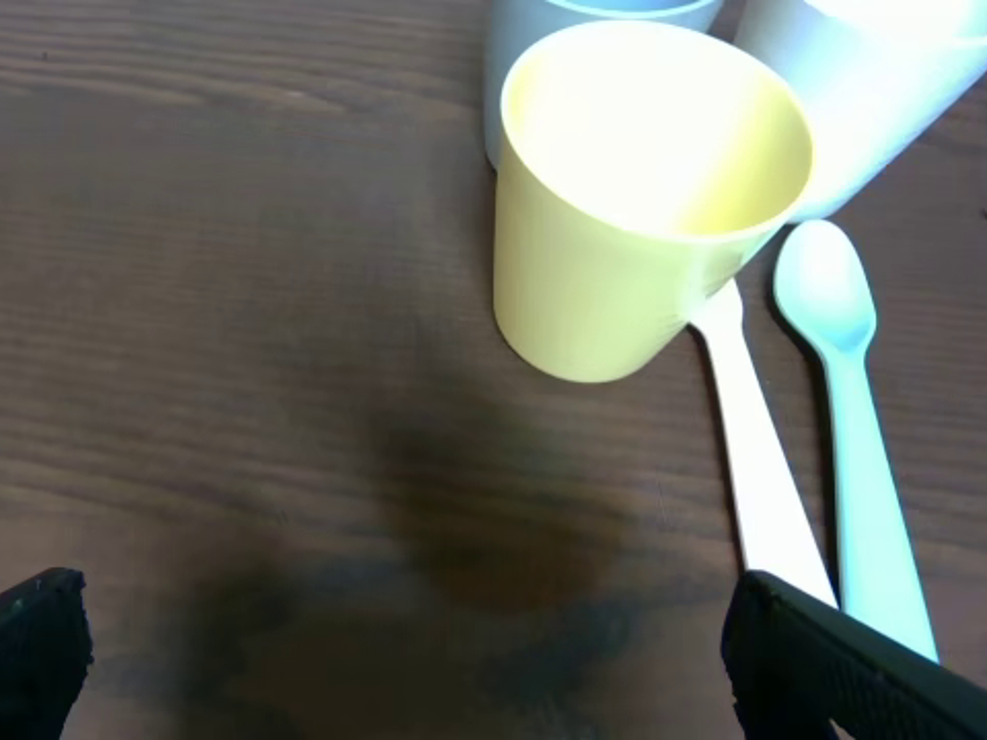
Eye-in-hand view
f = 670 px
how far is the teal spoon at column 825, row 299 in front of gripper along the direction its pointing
14.5 centimeters
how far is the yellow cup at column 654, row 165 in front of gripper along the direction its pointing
14.1 centimeters
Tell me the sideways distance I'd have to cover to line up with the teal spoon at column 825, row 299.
14.8 centimeters to the right
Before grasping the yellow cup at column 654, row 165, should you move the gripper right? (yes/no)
Yes
